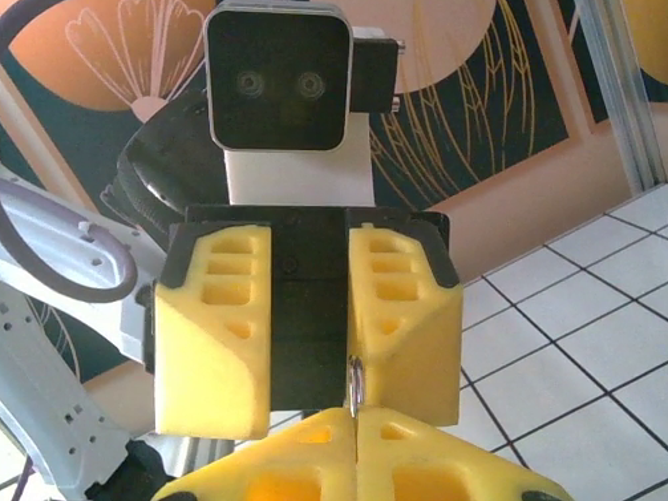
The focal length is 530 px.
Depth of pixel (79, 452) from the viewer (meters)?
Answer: Roughly 0.447 m.
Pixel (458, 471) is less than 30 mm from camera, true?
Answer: Nope.
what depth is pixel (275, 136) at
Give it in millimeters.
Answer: Roughly 172 mm.
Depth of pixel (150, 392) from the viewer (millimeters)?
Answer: Roughly 815 mm.
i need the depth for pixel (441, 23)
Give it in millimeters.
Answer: Roughly 710 mm.
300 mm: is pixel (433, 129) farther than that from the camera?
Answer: Yep.
